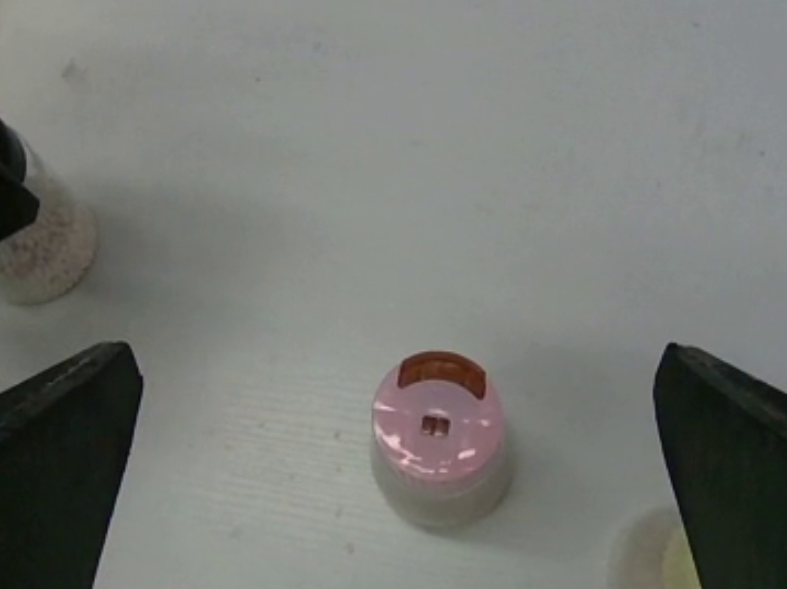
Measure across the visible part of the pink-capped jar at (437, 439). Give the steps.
Physical span ≈ 4.5 cm
Edge pixels: (374, 439), (506, 439)
Apparent span = 506 - 374 = 132 px
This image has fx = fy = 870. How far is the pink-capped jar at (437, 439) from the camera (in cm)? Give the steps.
Distance from the camera = focal length × physical span / apparent span = 870 × 4.5 / 132 = 29.7 cm
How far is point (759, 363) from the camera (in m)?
0.40
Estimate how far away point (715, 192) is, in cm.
43.8
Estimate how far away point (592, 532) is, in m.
0.38
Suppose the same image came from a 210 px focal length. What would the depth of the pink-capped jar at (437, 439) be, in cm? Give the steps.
Distance from the camera = focal length × physical span / apparent span = 210 × 4.5 / 132 = 7.2 cm
